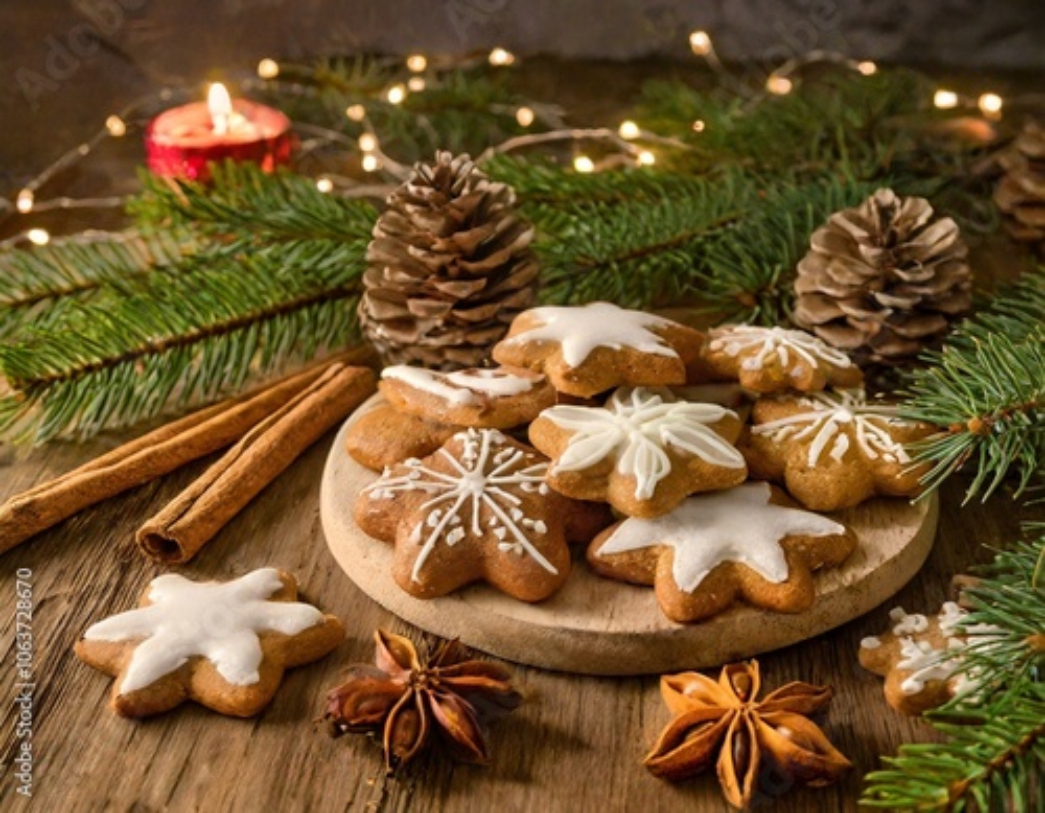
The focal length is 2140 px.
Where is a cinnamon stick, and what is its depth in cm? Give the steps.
Position in the image: (253, 465)
Endpoints: (147, 554), (366, 368)
Apparent size = √((366 − 147)² + (554 − 368)²) = 287 px
Actual size ≈ 8.2 cm
Distance = focal length × actual size ÷ apparent size = 2140 × 8.2 ÷ 287 = 61.1 cm
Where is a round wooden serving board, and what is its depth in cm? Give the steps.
Position in the image: (621, 607)
Endpoints: (350, 577), (897, 590)
Apparent size = √((897 − 350)² + (590 − 577)²) = 547 px
Actual size ≈ 13.8 cm
Distance = focal length × actual size ÷ apparent size = 2140 × 13.8 ÷ 547 = 54.0 cm
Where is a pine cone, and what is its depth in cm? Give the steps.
Position in the image: (446, 268)
Endpoints: (421, 362), (473, 164)
Apparent size = √((473 − 421)² + (362 − 164)²) = 205 px
Actual size ≈ 6.0 cm
Distance = focal length × actual size ÷ apparent size = 2140 × 6.0 ÷ 205 = 62.6 cm
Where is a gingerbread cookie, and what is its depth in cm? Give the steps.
Position in the image: (207, 644)
Endpoints: (80, 659), (339, 621)
Apparent size = √((339 − 80)² + (659 − 621)²) = 262 px
Actual size ≈ 6.6 cm
Distance = focal length × actual size ÷ apparent size = 2140 × 6.6 ÷ 262 = 53.9 cm
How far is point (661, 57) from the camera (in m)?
0.895
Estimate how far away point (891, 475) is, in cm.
56.2
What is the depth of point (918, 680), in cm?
52.1
